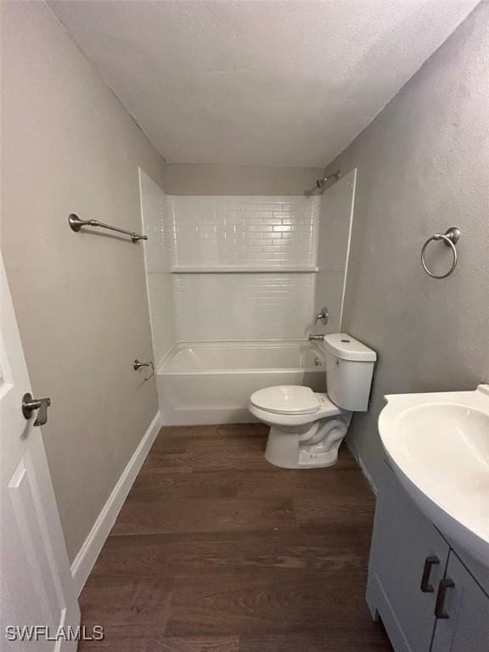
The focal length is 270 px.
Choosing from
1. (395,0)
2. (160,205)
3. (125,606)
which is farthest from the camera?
(160,205)

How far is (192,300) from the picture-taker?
9.05 feet

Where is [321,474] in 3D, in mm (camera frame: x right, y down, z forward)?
(491, 947, 1694)

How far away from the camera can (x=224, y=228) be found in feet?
8.66

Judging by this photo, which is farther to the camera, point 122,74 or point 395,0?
point 122,74

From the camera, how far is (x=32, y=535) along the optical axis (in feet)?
2.31

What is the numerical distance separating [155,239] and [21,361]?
5.51 feet

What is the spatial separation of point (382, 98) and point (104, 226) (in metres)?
1.54

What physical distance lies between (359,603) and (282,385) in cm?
115

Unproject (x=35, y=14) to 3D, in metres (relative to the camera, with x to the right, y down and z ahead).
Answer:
(-0.70, -1.04, 0.88)

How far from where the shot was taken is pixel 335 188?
2.16m

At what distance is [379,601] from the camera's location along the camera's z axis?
922mm

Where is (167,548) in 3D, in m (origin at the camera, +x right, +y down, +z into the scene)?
(-0.36, 1.05, 1.25)

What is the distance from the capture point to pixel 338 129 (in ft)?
5.62

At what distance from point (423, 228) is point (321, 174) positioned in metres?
1.68

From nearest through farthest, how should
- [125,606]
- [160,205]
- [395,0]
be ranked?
[395,0] → [125,606] → [160,205]

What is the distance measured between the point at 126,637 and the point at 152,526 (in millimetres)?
416

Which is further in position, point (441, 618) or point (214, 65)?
point (214, 65)

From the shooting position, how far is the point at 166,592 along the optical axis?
1080 mm

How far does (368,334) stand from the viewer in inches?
63.1

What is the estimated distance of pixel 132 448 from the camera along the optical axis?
5.41ft

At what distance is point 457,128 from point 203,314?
2.28 m
